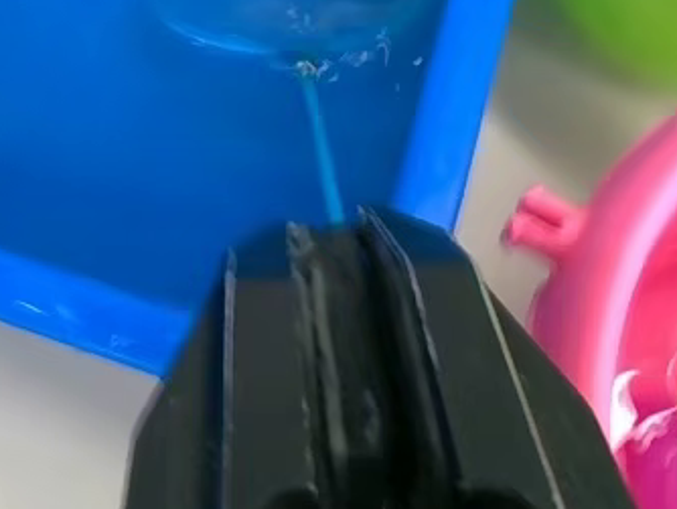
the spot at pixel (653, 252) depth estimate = 4.6 inches.
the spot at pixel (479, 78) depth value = 5.0 inches.
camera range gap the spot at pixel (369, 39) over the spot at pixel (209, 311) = 4.6 inches.
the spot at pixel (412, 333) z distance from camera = 2.6 inches.
